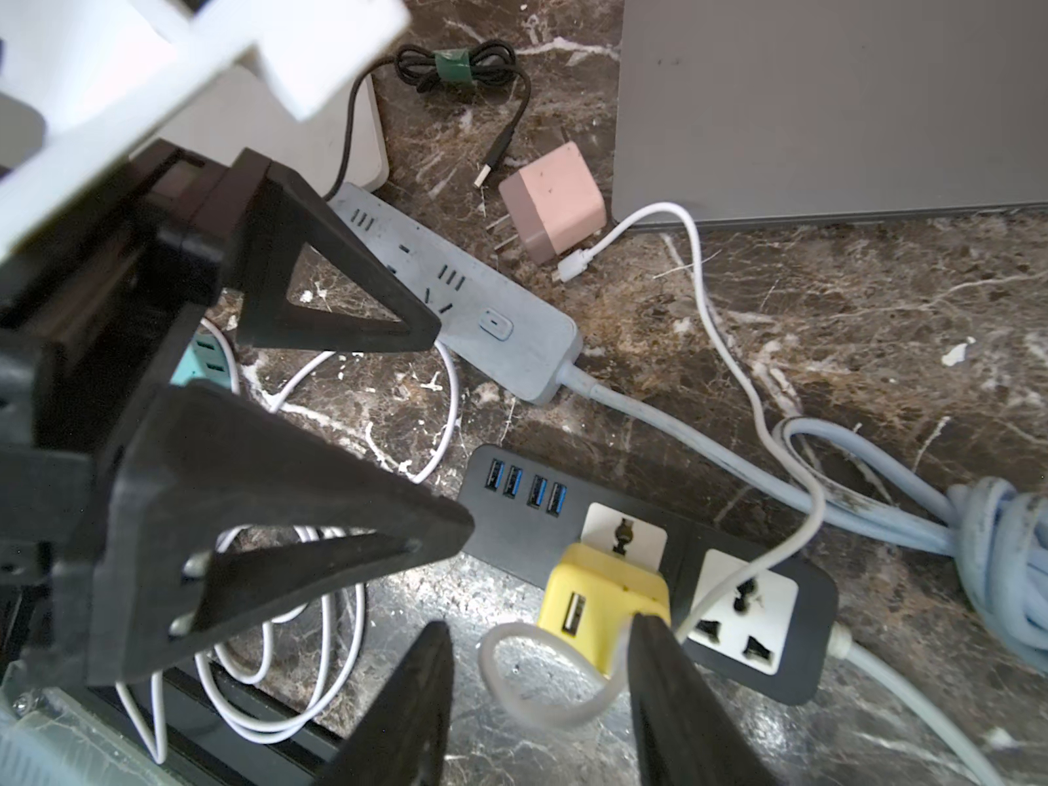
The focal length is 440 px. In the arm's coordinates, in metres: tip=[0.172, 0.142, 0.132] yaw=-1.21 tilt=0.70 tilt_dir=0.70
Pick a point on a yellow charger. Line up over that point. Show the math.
Yellow charger: pixel (599, 587)
Spot straight below the gripper: (587, 588)
Error right in the picture ~ 0.004 m
Error up in the picture ~ 0.001 m
Picture right, in the arm's axes = (cos(yaw), sin(yaw)) = (cos(-1.21), sin(-1.21)) = (0.353, -0.936)
Picture up, in the arm's axes = (-sin(yaw), cos(yaw)) = (0.936, 0.353)
Move = error right * picture right + error up * picture up = 0.004 * (0.353, -0.936) + 0.001 * (0.936, 0.353) = (0.002, -0.003) m
Goal = tip + move = (0.172, 0.142) + (0.002, -0.003) = (0.174, 0.139) m
Distance to move = sqrt(0.002**2 + (-0.003)**2) = 0.004 m
Lined up to begin with (within 0.02 m)? 0.004 < 0.02, so yes
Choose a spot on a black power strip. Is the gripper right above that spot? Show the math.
Black power strip: pixel (534, 505)
Spot straight below the gripper: (587, 588)
Error right in the picture ~ -0.032 m
Error up in the picture ~ 0.022 m
Picture right, in the arm's axes = (cos(yaw), sin(yaw)) = (cos(-1.21), sin(-1.21)) = (0.353, -0.936)
Picture up, in the arm's axes = (-sin(yaw), cos(yaw)) = (0.936, 0.353)
Move = error right * picture right + error up * picture up = -0.032 * (0.353, -0.936) + 0.022 * (0.936, 0.353) = (0.009, 0.038) m
Goal = tip + move = (0.172, 0.142) + (0.009, 0.038) = (0.181, 0.180) m
Distance to move = sqrt(0.009**2 + 0.038**2) = 0.039 m
Lined up (within 0.02 m)? 0.039 >= 0.02, so no
